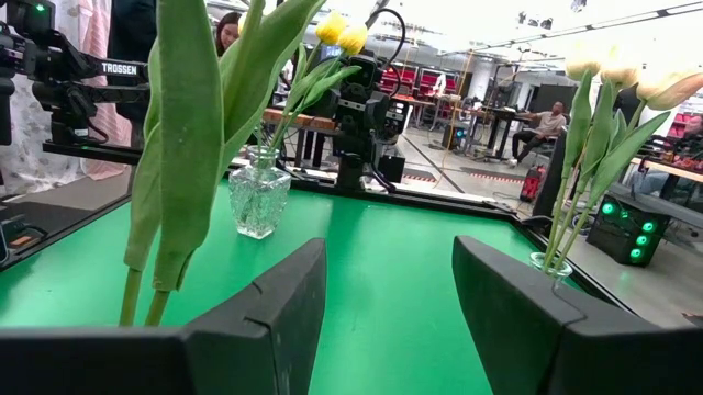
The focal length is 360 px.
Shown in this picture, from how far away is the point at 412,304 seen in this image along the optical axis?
0.443m

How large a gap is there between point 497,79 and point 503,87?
156 mm

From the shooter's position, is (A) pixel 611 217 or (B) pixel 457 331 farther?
(A) pixel 611 217

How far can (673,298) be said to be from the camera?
272.2cm

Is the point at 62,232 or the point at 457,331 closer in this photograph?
the point at 457,331

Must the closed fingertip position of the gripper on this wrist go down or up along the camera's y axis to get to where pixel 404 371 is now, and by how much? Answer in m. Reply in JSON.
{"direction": "down", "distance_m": 0.145}

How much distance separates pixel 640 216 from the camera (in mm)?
3144

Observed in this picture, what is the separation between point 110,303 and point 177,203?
353mm

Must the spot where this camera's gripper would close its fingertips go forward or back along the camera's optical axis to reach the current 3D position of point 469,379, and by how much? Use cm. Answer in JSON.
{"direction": "forward", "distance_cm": 22.5}

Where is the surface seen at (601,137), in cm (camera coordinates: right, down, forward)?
(23.7, -5.5, 33.3)

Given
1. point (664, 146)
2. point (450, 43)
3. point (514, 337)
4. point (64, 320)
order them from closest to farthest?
point (514, 337)
point (64, 320)
point (664, 146)
point (450, 43)

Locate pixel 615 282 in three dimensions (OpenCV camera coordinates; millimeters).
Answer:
(2154, 704, 2869)

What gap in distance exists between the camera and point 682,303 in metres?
2.680

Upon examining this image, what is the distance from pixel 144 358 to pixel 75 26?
3.476m

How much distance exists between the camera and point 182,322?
0.346 metres

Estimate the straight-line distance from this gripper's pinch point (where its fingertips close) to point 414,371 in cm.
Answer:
27.1

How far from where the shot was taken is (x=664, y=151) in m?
3.127

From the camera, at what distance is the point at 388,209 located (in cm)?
77.9

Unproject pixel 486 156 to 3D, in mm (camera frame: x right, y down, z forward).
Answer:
(2088, -615, 5490)

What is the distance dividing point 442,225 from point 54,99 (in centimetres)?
86.4

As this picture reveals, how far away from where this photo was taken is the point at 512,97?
17.172 ft

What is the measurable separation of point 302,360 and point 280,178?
46.5 cm

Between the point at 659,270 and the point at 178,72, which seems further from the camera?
the point at 659,270

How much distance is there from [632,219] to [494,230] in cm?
334.5

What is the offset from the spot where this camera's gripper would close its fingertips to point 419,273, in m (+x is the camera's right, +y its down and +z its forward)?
(0.089, 0.095, 0.411)

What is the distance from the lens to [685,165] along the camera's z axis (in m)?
2.718

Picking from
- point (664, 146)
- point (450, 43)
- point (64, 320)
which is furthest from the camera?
point (450, 43)
